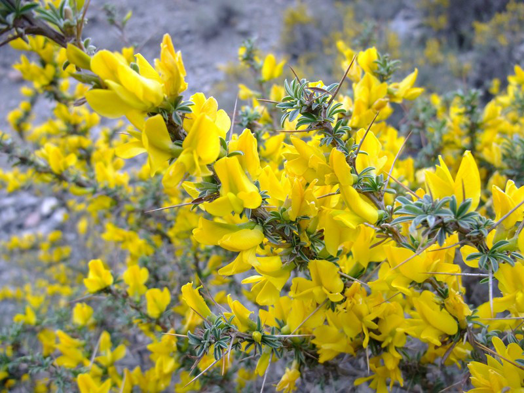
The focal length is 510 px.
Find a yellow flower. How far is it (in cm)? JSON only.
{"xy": [124, 86], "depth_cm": 16.1}
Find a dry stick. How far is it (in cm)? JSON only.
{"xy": [457, 274], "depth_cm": 17.2}
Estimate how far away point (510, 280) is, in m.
0.19
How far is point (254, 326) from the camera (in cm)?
21.0
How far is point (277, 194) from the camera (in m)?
0.20
